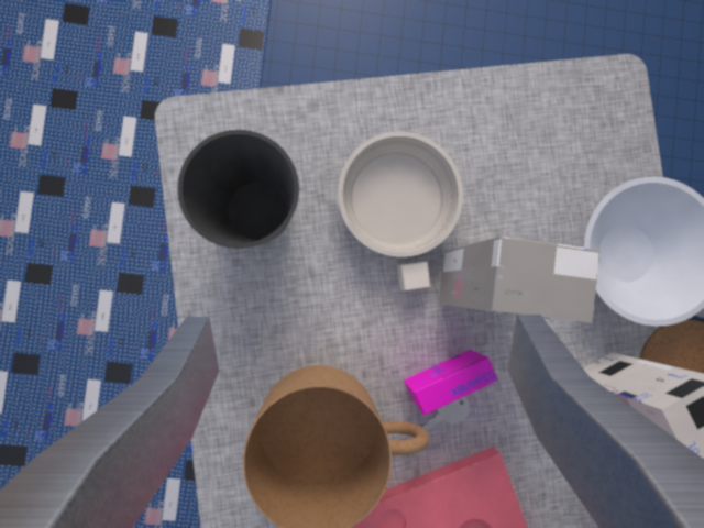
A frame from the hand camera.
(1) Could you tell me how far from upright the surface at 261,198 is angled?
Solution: 90 degrees
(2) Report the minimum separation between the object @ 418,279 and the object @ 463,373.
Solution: 6.4 cm
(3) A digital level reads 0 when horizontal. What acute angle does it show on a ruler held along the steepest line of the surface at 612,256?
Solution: 0 degrees
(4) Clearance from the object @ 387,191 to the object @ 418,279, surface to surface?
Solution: 0.7 cm
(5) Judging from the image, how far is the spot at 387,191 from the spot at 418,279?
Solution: 7.9 cm
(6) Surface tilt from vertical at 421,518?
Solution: 90 degrees
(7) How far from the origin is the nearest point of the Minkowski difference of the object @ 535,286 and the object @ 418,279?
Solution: 1.3 cm
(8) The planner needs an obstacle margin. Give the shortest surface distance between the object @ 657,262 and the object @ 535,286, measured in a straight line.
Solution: 4.0 cm
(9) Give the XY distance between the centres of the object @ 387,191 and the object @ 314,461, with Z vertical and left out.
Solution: 19.9 cm
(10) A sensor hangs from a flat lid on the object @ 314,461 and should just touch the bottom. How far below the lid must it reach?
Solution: 7.8 cm
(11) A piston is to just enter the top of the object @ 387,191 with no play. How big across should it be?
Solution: 9.3 cm
